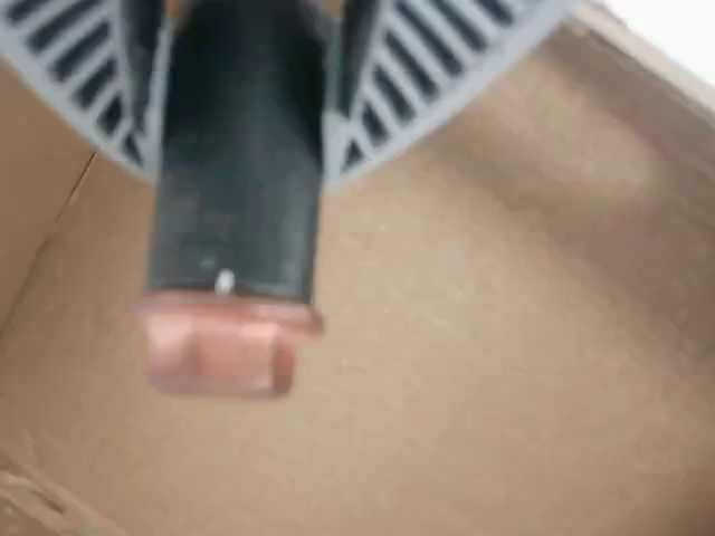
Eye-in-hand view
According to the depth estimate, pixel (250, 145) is 10 cm from the camera.
